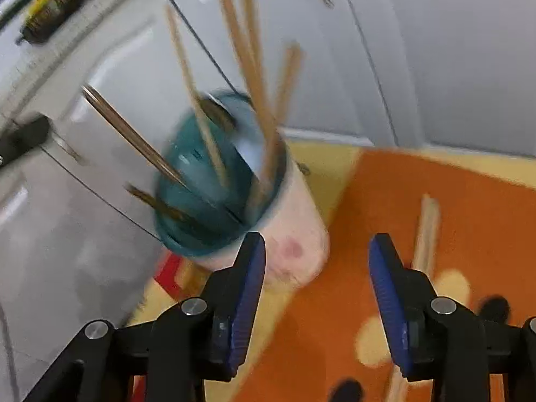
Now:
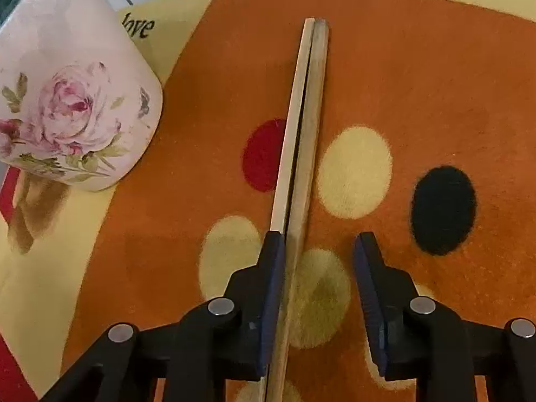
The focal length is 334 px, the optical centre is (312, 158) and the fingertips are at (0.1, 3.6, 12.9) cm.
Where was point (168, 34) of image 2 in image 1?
[325, 185]
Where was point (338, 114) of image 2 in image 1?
[442, 262]
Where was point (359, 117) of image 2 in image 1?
[453, 264]
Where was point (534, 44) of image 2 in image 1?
out of view
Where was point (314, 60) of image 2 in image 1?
[431, 229]
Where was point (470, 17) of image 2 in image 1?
[526, 195]
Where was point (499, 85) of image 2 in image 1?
out of view
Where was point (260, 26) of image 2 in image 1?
[393, 194]
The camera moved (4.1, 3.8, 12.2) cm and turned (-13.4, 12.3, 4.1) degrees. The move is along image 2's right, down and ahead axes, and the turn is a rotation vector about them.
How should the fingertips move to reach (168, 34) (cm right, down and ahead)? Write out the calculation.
Match in image 1: (325, 185)
Lens distortion: too large to triangulate
Estimated depth ≈ 21.6 cm
Right of the camera ≈ -10.5 cm
Down from the camera ≈ -9.1 cm
From the fingertips = (right, down, depth) − fingertips = (-10.5, -9.1, 21.6) − (0.1, 3.6, 12.9) = (-10.6, -12.7, 8.7) cm
Would closing now pinch that exact spot? no
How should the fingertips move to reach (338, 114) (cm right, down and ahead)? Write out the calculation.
Match in image 1: (442, 262)
Lens distortion: too large to triangulate
Estimated depth ≈ 15.3 cm
Right of the camera = (x − centre x) × depth / focal length = (338 − 312) × 15.3 / 334 = 1.2 cm
Down from the camera = (y − centre y) × depth / focal length = (114 − 158) × 15.3 / 334 = -2.0 cm
From the fingertips = (right, down, depth) − fingertips = (1.2, -2.0, 15.3) − (0.1, 3.6, 12.9) = (1.1, -5.6, 2.4) cm
Would closing now pinch that exact spot? no
